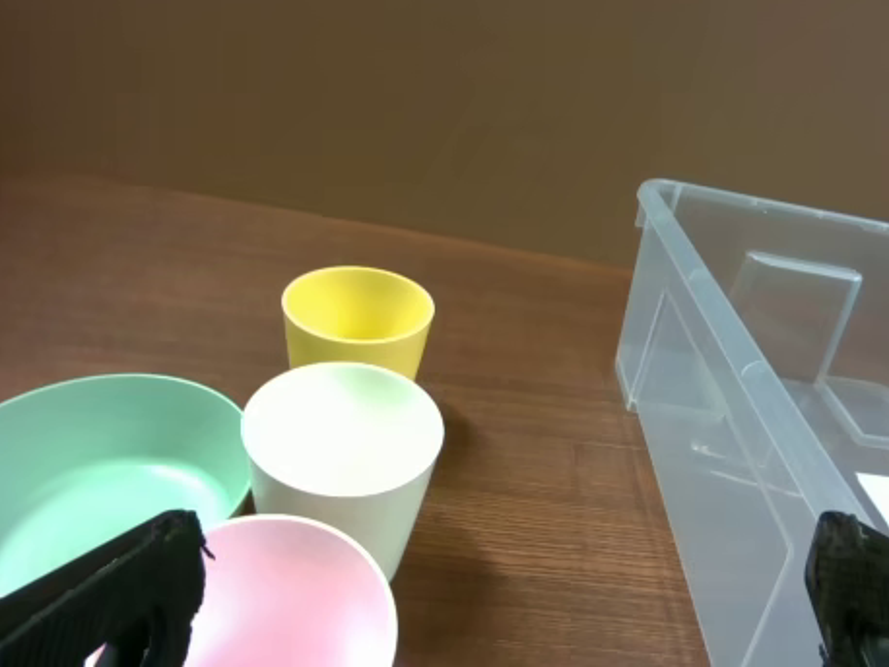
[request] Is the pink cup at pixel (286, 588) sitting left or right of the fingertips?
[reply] left
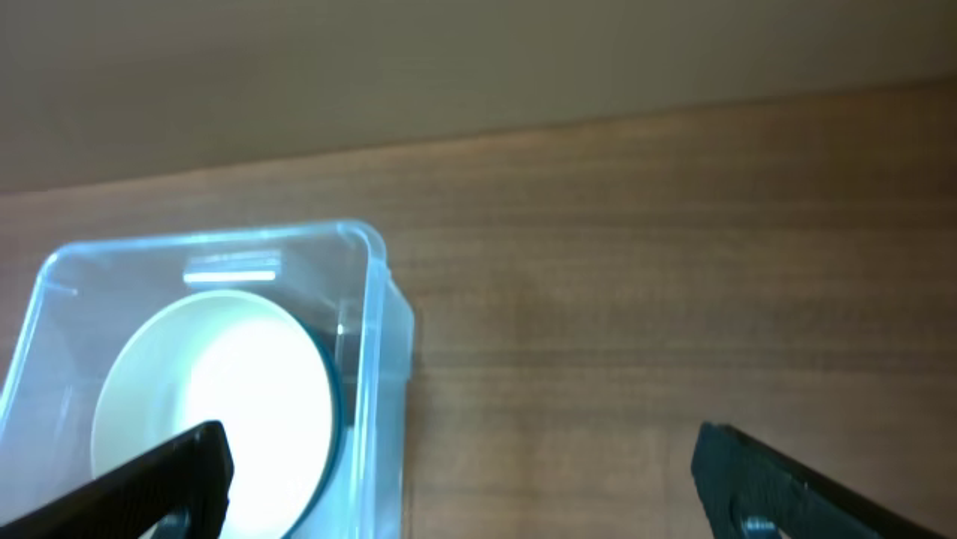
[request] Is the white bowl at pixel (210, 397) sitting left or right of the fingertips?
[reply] left
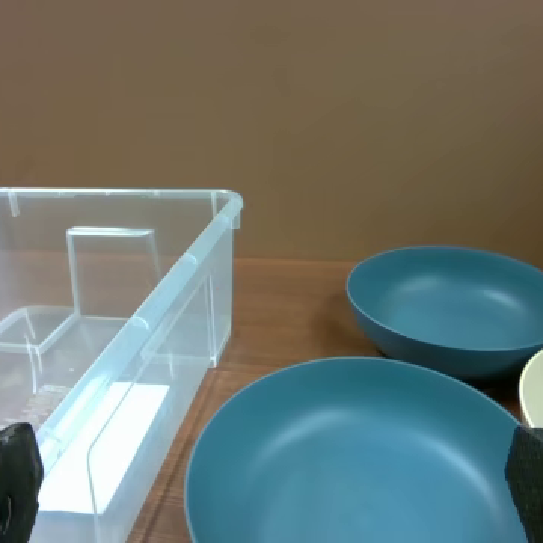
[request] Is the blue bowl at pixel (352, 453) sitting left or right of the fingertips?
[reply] right
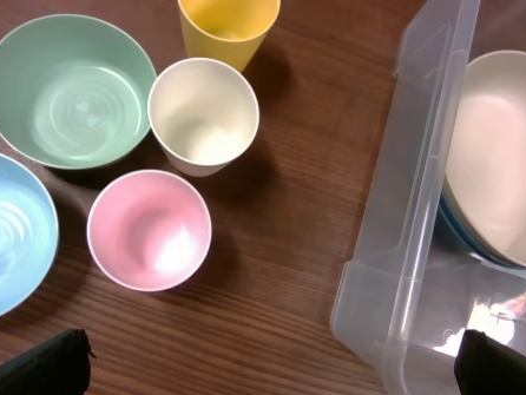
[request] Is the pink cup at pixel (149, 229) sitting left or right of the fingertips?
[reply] left
